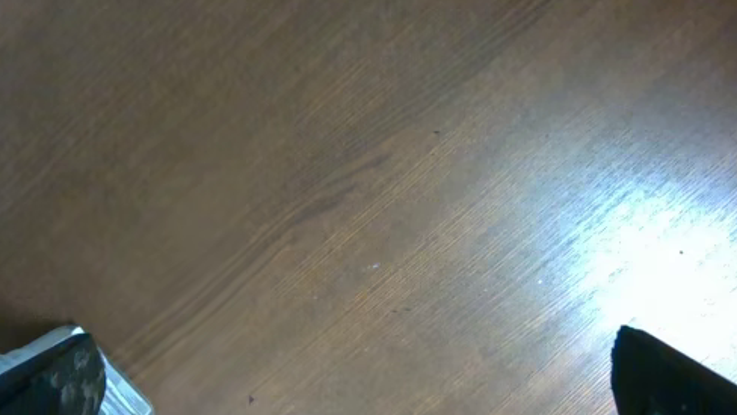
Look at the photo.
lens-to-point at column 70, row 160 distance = 38.0 cm
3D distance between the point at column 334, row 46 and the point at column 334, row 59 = 1.1 cm
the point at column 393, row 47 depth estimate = 38.4 cm
